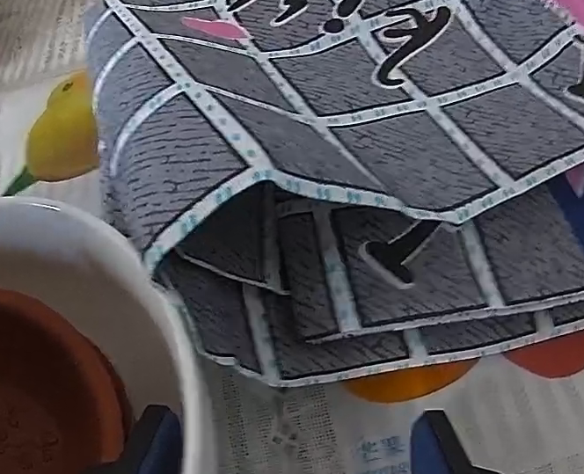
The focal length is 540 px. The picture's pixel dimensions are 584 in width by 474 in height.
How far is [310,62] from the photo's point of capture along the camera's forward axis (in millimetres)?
176

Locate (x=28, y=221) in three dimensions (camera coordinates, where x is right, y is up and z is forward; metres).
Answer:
(-0.063, 0.005, 0.120)

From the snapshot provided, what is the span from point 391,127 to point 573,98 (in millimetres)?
67

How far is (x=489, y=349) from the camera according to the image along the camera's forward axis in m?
0.139

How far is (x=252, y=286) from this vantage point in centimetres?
14.2

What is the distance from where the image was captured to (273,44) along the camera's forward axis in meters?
0.182

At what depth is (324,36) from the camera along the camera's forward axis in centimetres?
18.3

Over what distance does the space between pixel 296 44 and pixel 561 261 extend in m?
0.113

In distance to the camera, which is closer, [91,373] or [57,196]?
[91,373]

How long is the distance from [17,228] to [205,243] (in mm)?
49

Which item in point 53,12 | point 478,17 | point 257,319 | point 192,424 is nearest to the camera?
point 192,424

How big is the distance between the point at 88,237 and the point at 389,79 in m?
0.108

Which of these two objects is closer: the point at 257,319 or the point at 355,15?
the point at 257,319

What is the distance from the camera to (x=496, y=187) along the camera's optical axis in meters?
0.138

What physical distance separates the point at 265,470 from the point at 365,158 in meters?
0.088

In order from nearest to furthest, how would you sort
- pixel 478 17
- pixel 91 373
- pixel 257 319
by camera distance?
pixel 91 373 < pixel 257 319 < pixel 478 17

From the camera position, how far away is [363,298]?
0.135 meters

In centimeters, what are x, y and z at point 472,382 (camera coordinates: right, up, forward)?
(5.0, -4.0, 14.0)

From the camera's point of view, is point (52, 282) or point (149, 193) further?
point (52, 282)

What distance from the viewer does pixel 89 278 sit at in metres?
0.119

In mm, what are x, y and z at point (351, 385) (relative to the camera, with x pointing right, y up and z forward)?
(16, -40, 144)

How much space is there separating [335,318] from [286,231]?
1.15 inches

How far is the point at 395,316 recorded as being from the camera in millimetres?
131
